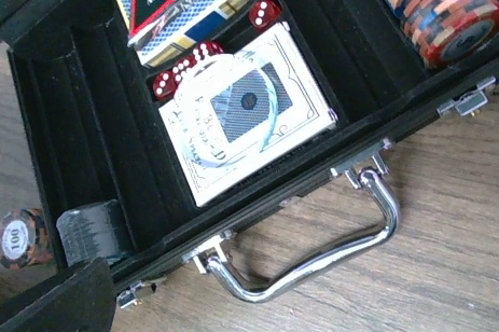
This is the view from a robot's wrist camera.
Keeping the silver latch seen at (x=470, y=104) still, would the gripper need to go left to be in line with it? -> No.
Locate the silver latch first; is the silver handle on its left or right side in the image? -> Left.
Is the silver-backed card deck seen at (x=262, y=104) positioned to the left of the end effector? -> Yes.
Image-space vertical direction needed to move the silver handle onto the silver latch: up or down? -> Up.
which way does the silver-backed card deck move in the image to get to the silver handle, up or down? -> Down.
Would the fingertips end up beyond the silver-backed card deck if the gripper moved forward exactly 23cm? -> Yes.
